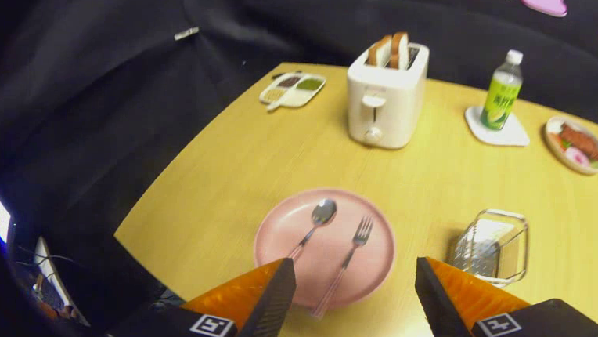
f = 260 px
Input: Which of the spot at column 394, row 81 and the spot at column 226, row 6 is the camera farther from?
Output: spot at column 226, row 6
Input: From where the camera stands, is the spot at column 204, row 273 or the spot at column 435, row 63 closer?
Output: spot at column 204, row 273
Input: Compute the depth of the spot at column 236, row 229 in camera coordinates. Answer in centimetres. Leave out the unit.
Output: 41.3
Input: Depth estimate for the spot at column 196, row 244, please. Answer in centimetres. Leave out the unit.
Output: 40.4
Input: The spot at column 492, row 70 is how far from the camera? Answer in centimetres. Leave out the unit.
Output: 55.2
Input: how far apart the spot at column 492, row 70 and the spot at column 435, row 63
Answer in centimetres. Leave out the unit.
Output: 18.5
